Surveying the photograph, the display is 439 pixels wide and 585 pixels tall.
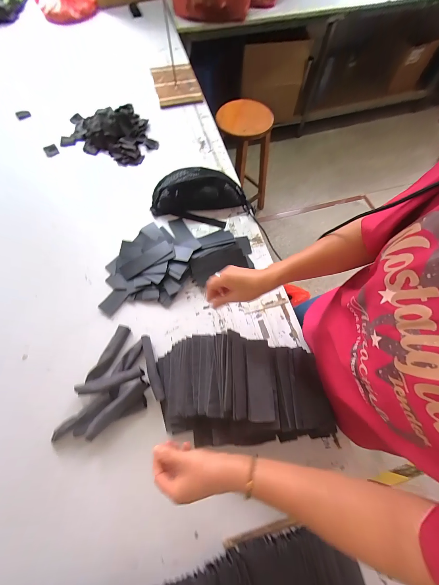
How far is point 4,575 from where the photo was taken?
446 millimetres

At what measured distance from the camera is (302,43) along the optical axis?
5.067ft

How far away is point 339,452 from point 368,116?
2711 millimetres

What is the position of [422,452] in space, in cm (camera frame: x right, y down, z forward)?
(20.6, 16.2, 24.5)

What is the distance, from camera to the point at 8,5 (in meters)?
1.230

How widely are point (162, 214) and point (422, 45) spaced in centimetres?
244.7

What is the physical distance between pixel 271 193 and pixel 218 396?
168.7cm

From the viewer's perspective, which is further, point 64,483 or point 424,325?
point 64,483

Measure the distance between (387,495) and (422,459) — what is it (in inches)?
3.43

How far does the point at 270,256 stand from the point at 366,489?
0.544 meters

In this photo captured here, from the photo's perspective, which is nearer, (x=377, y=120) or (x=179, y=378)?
(x=179, y=378)

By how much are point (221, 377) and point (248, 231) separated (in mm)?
464

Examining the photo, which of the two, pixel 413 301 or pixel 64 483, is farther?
pixel 64 483

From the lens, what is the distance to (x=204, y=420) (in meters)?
0.473

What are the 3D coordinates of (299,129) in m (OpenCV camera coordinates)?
(0.671, -1.360, 2.022)

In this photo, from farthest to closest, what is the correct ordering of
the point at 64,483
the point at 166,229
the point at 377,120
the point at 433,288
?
the point at 377,120
the point at 166,229
the point at 64,483
the point at 433,288

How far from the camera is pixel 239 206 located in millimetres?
775

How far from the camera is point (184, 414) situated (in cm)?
48.2

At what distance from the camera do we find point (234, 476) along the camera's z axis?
1.095ft

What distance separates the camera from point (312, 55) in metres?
1.657

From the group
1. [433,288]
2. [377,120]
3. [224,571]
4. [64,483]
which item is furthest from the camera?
[377,120]

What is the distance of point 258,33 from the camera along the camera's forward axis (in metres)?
1.384

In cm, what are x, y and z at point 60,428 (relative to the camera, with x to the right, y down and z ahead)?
(-33.7, 28.8, 51.4)
